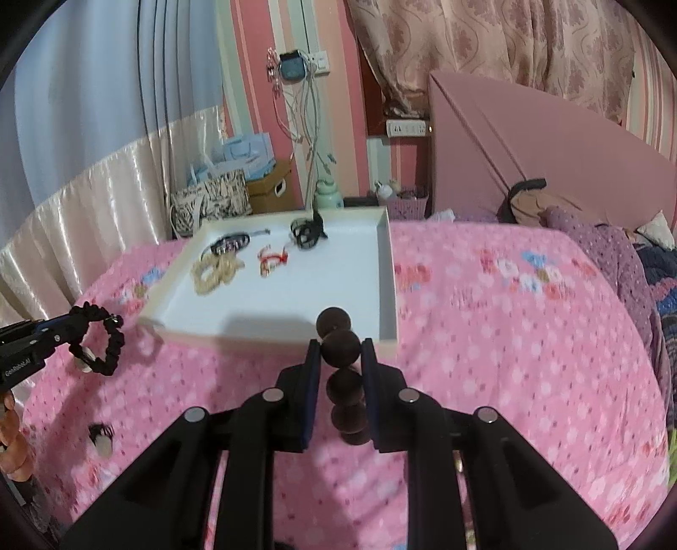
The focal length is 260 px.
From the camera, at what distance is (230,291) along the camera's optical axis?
0.340 metres

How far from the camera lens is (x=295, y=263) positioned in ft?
1.202

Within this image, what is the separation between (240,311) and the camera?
1.022ft

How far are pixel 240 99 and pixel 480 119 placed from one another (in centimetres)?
89.0

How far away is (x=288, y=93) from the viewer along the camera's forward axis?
777 mm

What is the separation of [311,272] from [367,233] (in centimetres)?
11.4

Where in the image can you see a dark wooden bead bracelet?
(340, 346)

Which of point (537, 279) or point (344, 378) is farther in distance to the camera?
point (537, 279)

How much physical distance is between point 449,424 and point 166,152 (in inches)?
31.84

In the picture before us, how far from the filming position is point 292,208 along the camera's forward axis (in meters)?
1.037

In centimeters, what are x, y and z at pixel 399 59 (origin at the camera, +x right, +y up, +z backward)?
(20.8, 75.2, -64.6)

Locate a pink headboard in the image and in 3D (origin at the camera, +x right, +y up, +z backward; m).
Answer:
[528, 143], at (0.702, 0.499, -0.680)

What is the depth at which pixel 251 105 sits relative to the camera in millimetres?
812

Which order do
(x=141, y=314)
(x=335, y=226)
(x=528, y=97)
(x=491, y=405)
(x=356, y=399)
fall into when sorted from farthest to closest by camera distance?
(x=528, y=97) → (x=335, y=226) → (x=141, y=314) → (x=491, y=405) → (x=356, y=399)

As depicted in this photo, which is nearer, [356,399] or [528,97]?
[356,399]

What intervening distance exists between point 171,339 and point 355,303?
235mm

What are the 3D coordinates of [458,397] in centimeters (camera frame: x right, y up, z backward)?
(10.8, -10.8, -20.1)

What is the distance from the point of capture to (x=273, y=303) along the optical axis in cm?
31.5

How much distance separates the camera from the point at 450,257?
33.1cm
